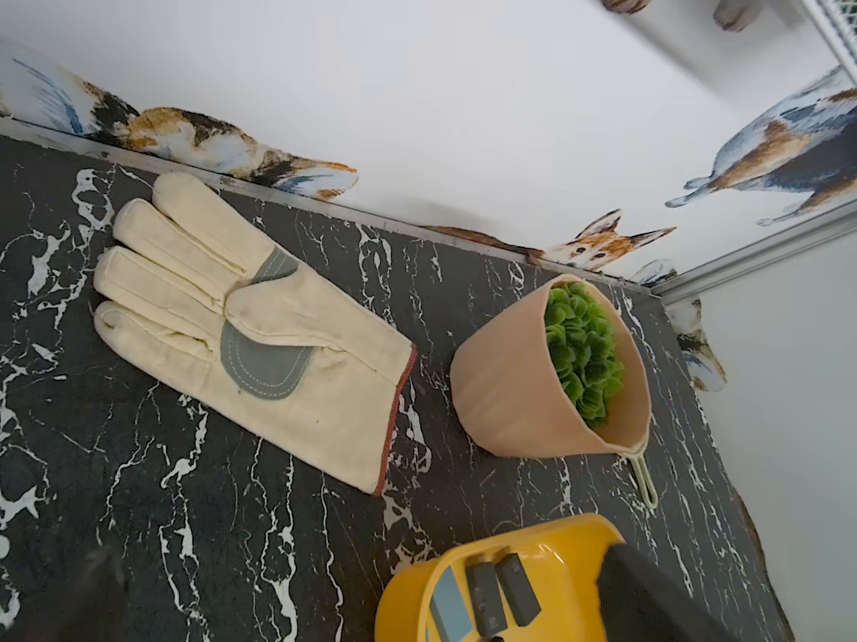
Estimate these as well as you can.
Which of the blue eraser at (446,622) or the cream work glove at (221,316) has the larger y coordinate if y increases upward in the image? the cream work glove
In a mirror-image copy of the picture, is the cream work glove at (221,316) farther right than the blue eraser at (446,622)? yes
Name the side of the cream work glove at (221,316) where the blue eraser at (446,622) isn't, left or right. left
